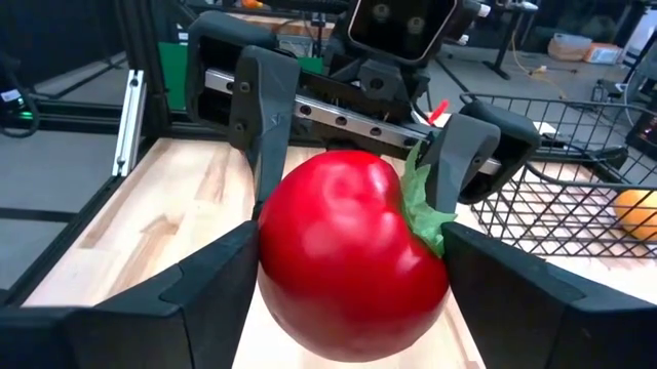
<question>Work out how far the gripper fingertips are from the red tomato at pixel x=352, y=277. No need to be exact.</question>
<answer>2 cm.</answer>
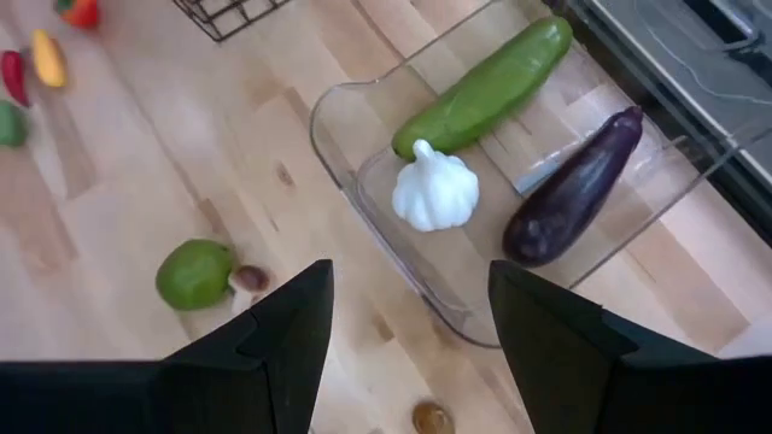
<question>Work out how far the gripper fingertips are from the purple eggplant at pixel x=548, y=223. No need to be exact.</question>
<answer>19 cm.</answer>
